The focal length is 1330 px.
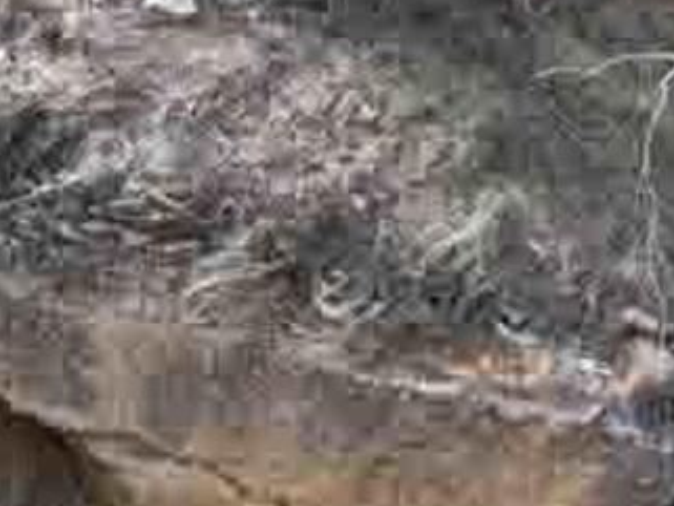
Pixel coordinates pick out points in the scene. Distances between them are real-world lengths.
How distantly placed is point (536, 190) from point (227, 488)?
3.42 feet

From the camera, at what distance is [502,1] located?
3.55m

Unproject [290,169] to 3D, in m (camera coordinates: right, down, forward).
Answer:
(-0.11, -0.20, 3.10)

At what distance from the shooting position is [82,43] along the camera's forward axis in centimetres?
317

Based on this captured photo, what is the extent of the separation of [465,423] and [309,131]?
764 millimetres

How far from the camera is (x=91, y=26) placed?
10.5 feet

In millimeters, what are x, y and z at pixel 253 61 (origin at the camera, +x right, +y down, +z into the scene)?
(-205, -465, 3225)

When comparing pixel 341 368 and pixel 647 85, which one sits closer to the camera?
pixel 341 368

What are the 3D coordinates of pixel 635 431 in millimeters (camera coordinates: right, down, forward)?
(654, 394, 3056)

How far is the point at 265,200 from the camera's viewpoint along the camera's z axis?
3060mm

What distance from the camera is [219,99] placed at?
3.15m

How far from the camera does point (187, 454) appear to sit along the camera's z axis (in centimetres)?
320

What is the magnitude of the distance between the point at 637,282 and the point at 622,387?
0.89 ft

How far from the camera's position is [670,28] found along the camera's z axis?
151 inches

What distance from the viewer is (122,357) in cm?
306

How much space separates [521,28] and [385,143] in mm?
598

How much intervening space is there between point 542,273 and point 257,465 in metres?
0.81

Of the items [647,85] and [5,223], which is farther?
[647,85]

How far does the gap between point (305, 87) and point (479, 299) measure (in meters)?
0.66

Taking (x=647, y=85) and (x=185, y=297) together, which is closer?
(x=185, y=297)

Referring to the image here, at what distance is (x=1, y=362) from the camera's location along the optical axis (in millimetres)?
3124
